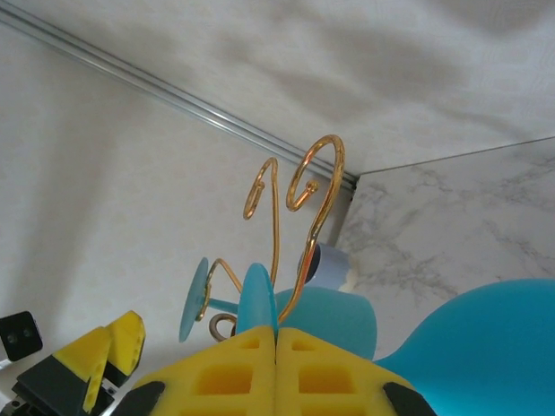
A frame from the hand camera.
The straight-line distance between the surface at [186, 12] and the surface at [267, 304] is 453 mm.
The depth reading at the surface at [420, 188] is 619 mm.
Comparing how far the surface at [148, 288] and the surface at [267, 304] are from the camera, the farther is the surface at [148, 288].
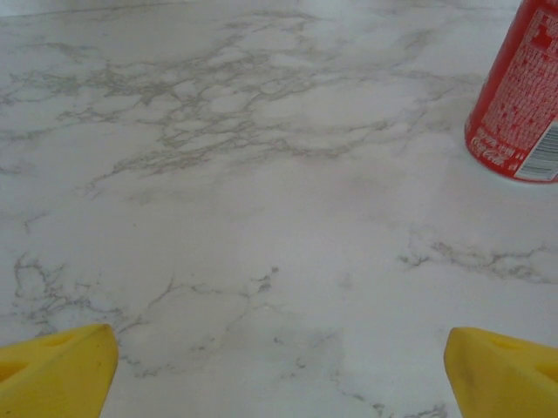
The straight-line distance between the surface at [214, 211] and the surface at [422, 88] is 184 mm.
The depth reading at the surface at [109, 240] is 196 mm.
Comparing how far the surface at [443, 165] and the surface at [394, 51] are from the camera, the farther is the surface at [394, 51].
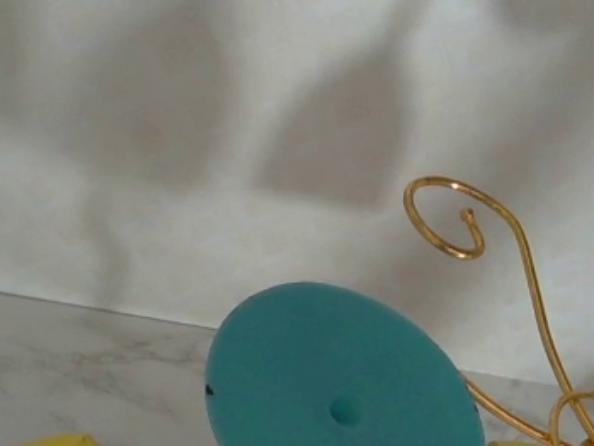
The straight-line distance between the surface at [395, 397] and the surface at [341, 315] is 26 mm.
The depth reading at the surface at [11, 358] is 516 mm.
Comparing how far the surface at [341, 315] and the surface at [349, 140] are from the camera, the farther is the surface at [349, 140].
